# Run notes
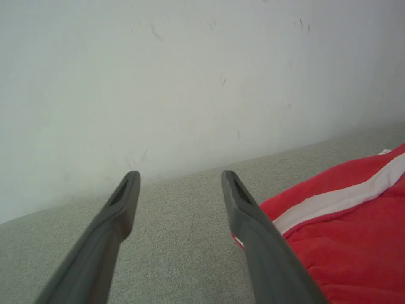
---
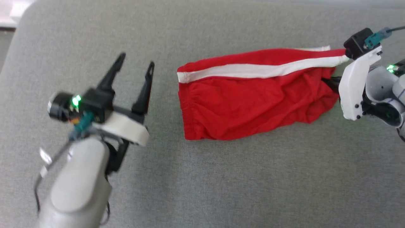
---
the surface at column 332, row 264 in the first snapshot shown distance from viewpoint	17.5 centimetres
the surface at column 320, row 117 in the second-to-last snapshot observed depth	54.7 centimetres
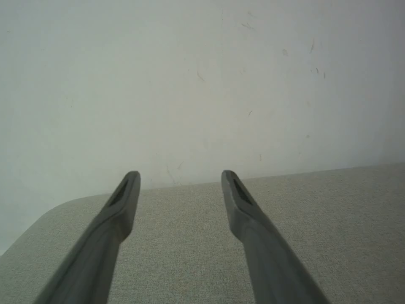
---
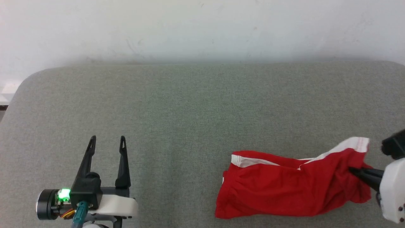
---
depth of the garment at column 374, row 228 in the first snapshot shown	21.1 centimetres
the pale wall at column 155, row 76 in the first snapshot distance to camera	38.9 centimetres
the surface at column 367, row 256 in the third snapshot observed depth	25.3 centimetres
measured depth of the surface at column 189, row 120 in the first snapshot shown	45.7 centimetres
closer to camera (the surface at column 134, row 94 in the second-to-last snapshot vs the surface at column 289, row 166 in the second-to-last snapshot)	the surface at column 134, row 94 in the second-to-last snapshot
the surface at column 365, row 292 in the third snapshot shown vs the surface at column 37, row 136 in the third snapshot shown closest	the surface at column 365, row 292 in the third snapshot shown
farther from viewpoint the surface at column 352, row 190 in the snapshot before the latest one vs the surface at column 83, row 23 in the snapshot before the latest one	the surface at column 83, row 23 in the snapshot before the latest one
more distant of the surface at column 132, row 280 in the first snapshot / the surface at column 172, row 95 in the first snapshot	the surface at column 172, row 95 in the first snapshot
